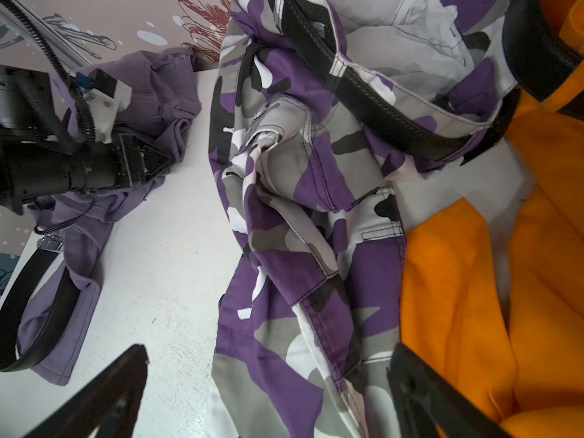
pointing at the black leather belt near (543, 61): required horizontal and vertical move
Answer in metres.
Right 0.192 metres; up 0.102 metres
